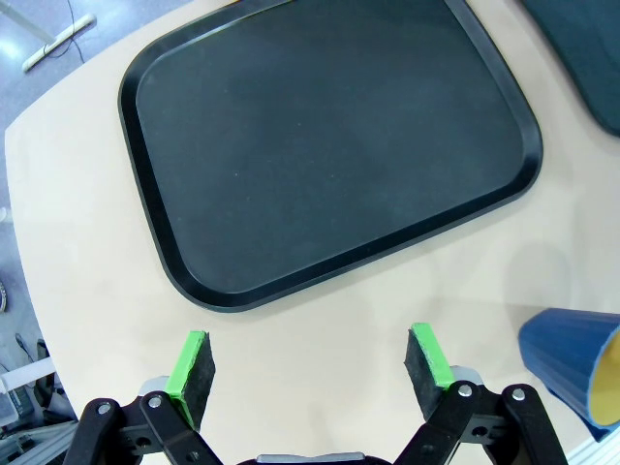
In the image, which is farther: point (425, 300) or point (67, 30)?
point (67, 30)

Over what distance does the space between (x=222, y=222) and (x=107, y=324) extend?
152mm

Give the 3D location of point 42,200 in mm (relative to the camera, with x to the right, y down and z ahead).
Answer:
(-285, -42, 296)

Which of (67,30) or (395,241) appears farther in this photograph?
(67,30)

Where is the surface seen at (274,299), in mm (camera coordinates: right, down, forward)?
(-27, 46, 265)

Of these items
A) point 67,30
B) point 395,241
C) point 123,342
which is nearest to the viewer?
point 395,241

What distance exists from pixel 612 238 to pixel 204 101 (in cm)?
42.1

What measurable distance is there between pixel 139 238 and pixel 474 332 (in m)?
0.30

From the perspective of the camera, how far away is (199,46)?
287 mm

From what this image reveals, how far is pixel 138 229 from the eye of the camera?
11.33 inches

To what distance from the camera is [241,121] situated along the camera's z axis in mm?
282

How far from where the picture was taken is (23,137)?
0.990 ft

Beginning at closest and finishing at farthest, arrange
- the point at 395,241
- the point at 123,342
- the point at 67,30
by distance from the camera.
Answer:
the point at 395,241
the point at 123,342
the point at 67,30

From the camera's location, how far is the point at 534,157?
25.9 centimetres

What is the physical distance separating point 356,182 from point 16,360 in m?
1.84

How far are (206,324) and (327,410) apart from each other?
0.414 ft

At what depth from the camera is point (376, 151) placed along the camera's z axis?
0.903ft

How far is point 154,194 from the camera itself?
280 mm

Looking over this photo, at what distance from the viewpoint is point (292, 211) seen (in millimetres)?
277

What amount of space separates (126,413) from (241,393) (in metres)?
0.20

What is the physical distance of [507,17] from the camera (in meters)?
0.27

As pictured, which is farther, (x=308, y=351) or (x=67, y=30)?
(x=67, y=30)

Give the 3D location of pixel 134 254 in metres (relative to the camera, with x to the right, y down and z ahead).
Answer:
(-0.156, 0.013, 0.287)
